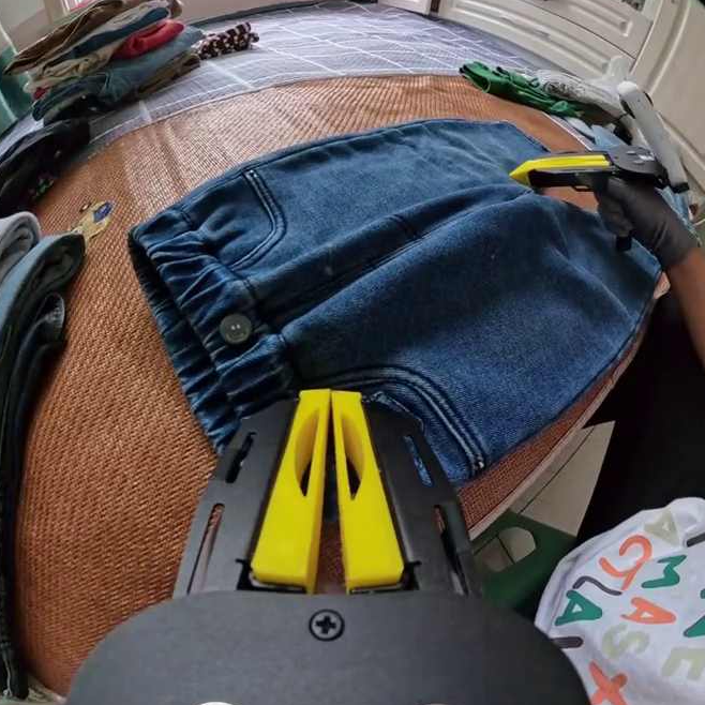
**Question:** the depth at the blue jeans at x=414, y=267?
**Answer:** ~0.26 metres

